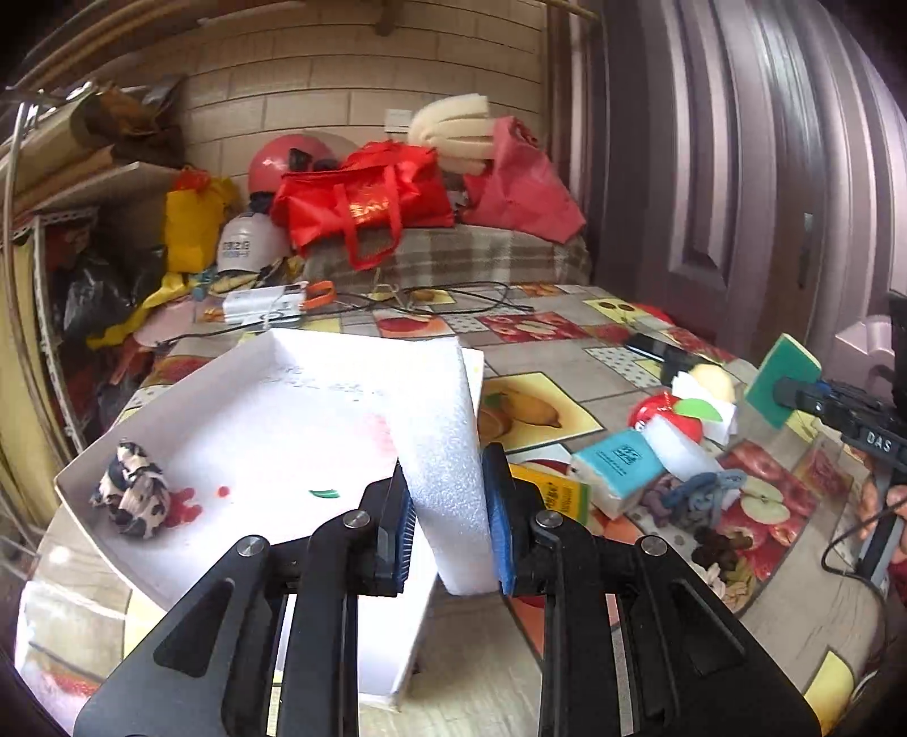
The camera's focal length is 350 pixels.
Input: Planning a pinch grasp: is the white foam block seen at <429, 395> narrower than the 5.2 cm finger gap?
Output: Yes.
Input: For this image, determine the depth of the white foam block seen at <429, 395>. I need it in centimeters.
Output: About 9.0 cm.
